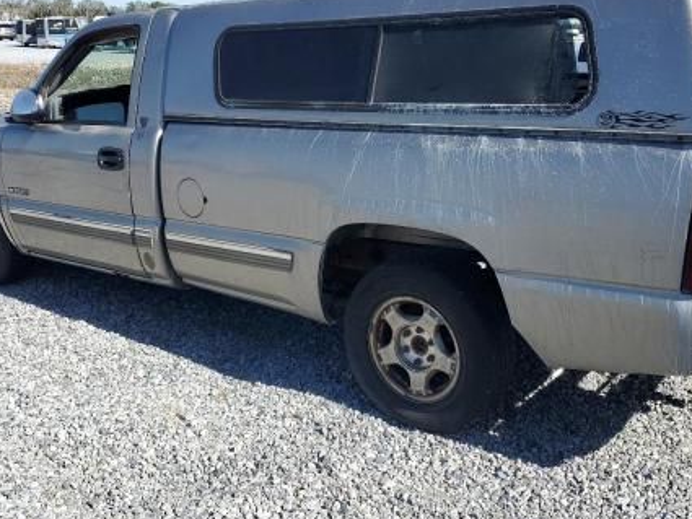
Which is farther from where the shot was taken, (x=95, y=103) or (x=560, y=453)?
(x=95, y=103)

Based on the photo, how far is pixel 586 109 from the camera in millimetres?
2919

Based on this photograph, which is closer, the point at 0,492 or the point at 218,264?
the point at 0,492

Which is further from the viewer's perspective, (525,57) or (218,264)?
(218,264)

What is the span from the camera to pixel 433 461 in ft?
11.2

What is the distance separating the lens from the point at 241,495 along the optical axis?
3186mm

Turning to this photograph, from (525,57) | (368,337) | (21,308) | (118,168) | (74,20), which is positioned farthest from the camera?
(74,20)

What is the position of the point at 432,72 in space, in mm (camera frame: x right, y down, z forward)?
(372, -807, 3365)

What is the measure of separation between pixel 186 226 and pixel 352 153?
1220 millimetres

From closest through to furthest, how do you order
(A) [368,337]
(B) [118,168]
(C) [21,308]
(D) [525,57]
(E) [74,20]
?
(D) [525,57], (A) [368,337], (B) [118,168], (C) [21,308], (E) [74,20]

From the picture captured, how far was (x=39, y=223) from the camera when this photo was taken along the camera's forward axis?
5.18 meters

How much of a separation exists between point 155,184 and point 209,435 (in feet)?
4.84

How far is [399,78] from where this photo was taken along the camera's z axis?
11.3ft

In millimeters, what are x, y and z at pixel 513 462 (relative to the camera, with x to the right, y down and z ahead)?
(712, 861, 3371)

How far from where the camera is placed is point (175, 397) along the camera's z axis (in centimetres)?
404

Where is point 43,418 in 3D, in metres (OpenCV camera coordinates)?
(-1.44, 0.76, 3.83)

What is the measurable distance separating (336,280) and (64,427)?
1.46 m

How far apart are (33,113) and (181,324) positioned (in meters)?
1.62

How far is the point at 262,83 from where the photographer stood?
12.9 feet

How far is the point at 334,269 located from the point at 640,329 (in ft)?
5.14

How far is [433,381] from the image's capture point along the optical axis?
366cm

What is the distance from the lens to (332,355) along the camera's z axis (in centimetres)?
453

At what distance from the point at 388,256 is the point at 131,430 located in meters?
1.45
